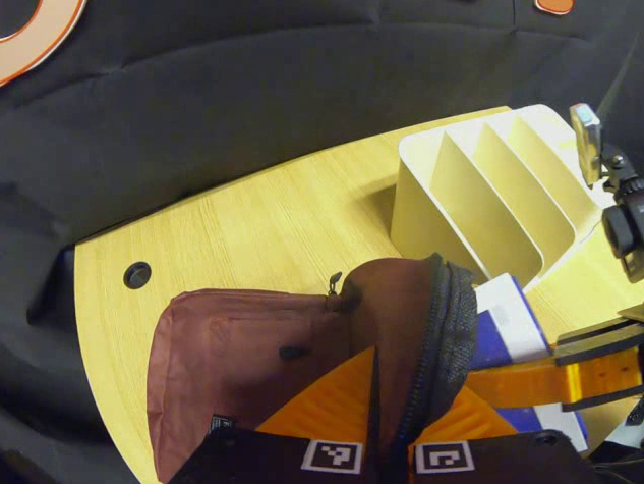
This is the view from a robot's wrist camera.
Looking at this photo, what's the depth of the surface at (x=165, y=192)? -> 53.2 cm
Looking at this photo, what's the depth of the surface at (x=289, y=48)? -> 35.4 cm
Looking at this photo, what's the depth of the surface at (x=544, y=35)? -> 42.1 cm
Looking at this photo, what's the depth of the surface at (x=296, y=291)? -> 46.7 cm
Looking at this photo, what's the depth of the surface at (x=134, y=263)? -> 51.0 cm
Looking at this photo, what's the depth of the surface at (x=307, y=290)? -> 46.8 cm
